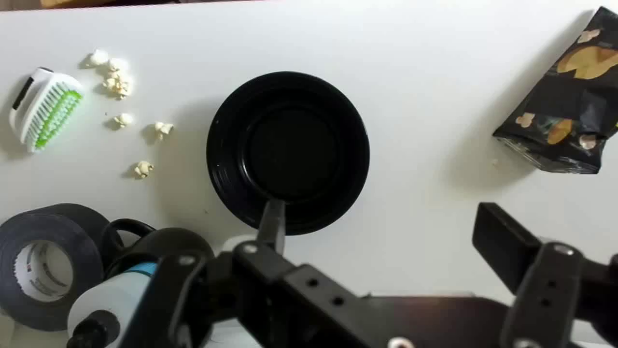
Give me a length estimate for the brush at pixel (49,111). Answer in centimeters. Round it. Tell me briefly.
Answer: It measures roughly 10 centimeters.
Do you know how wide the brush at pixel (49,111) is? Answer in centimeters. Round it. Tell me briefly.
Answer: My estimate is 7 centimeters.
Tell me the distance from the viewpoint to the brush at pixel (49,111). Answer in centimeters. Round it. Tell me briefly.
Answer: The camera is 43 centimeters from the brush at pixel (49,111).
